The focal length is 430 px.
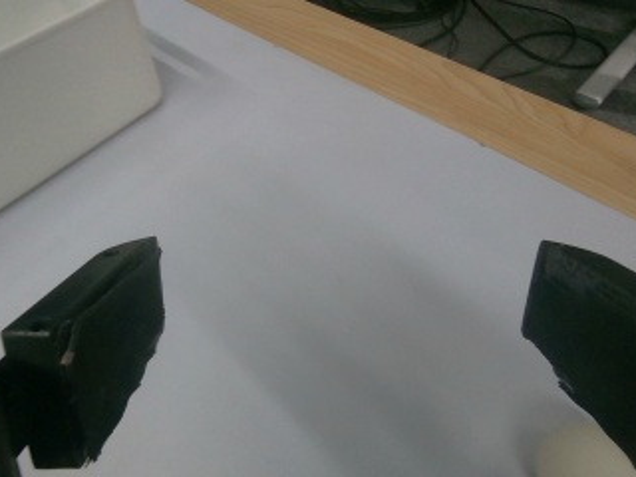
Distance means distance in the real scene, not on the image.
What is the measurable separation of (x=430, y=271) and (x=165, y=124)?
0.747ft

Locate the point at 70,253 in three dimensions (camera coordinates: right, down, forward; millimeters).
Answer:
(-159, 10, 270)

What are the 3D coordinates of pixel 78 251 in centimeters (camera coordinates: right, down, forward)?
(-15.4, 0.8, 27.1)

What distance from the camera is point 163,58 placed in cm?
38.0

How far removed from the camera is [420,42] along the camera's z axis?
143.0cm

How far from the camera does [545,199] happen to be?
0.279 m

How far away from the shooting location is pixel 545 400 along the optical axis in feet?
0.699

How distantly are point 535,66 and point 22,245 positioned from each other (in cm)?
146.8

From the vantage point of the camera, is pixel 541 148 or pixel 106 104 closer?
pixel 106 104

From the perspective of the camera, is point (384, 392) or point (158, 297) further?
point (384, 392)

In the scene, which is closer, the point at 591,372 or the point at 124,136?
the point at 591,372

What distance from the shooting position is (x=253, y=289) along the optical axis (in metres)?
0.252

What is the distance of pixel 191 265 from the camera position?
262mm

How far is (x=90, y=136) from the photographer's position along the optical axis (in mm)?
305

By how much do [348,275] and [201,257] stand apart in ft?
0.299

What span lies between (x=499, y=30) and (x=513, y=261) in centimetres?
146.3

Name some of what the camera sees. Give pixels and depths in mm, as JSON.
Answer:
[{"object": "white ball", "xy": [579, 454], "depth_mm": 192}]

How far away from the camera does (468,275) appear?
252 millimetres
